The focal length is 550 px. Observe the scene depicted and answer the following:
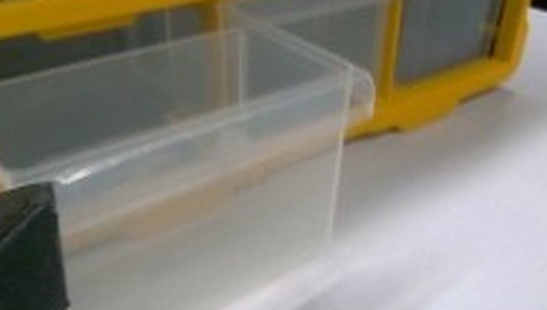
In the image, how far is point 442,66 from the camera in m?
0.384

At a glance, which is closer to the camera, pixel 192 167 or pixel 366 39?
pixel 192 167

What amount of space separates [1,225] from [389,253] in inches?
8.25

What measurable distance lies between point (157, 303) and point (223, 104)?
0.302 feet

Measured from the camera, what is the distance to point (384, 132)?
1.179 feet

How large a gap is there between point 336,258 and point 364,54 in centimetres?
13.4

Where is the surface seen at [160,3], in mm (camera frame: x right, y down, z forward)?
(-47, -63, 227)

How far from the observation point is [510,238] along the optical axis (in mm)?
269

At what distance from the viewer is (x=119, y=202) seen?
5.49 inches

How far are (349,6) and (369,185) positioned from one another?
97mm

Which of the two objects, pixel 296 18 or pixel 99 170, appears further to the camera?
pixel 296 18

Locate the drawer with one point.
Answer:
(170, 160)

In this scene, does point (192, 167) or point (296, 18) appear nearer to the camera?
point (192, 167)

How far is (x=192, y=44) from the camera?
0.726 ft

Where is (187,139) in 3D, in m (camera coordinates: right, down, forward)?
(-0.023, -0.004, 0.146)

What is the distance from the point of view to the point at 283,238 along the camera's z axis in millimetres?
224

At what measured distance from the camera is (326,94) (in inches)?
6.84

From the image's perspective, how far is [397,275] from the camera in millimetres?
244
